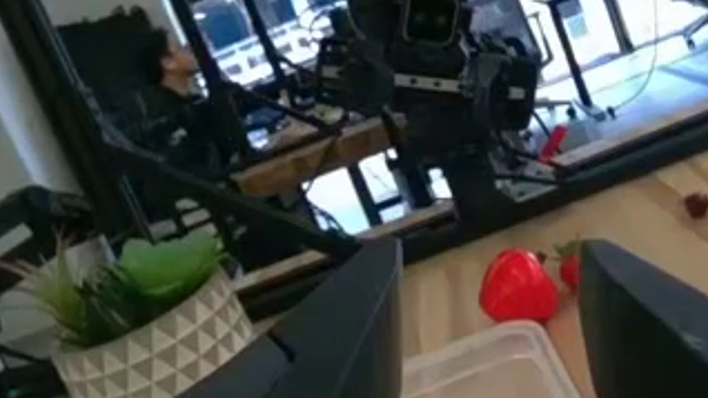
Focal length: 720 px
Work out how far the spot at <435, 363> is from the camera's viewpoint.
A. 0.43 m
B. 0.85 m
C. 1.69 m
A.

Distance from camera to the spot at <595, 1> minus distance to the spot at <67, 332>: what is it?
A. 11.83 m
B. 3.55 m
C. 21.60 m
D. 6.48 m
B.

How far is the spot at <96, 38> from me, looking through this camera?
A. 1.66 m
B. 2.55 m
B.

